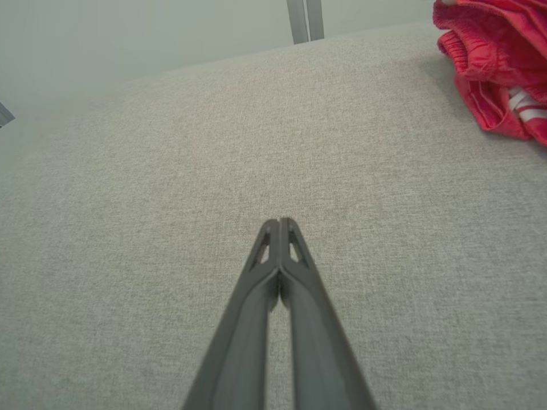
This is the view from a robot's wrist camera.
Q: Which sits further from the lens, point 527,143 or point 158,372?
A: point 158,372
B: point 527,143
A: B
Q: how far apart point 353,244 and point 448,377
A: 7.8 cm
B: 3.6 cm
A: A
Q: quick q: point 3,189 farther from cam than point 448,377?
A: No
B: Yes
A: B
Q: Find the distance between point 382,254 and the camera.
A: 16.4 cm
B: 24.1 cm
A: A
